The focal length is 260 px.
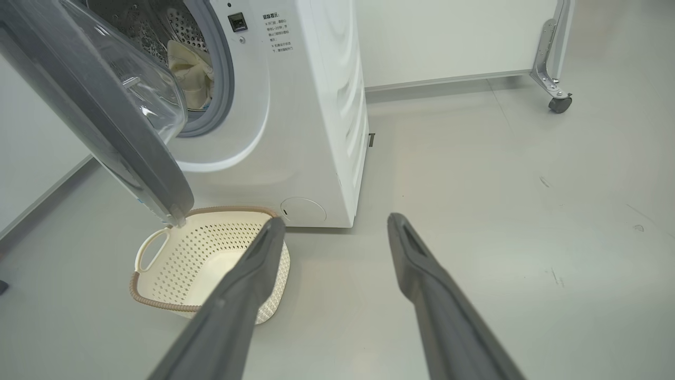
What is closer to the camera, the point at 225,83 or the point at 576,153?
the point at 225,83

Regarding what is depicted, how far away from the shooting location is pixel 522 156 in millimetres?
719

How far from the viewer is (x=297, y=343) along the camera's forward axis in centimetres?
48.9

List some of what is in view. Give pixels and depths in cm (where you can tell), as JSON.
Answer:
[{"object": "basket", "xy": [210, 248], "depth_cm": 66.1}, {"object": "door", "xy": [105, 121]}, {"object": "washing machine", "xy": [316, 131], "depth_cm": 43.9}, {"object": "clothes", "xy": [193, 69], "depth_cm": 55.0}]

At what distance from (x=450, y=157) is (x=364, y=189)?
0.916 feet

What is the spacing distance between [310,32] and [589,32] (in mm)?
1598

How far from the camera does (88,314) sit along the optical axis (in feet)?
2.097

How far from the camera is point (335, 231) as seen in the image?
0.658 m

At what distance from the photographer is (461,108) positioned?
37.25 inches

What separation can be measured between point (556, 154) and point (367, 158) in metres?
0.519

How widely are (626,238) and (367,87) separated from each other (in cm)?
86.0

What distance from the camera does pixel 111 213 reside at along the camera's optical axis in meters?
0.947

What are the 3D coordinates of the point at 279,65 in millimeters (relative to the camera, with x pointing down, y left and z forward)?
(-175, 81, 368)

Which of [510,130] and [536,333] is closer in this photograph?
[536,333]

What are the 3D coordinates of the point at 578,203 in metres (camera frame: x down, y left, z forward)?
(0.032, -0.550, 0.579)

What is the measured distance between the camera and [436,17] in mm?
838

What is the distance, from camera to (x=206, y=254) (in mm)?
660

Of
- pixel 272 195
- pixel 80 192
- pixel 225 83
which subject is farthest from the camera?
pixel 80 192
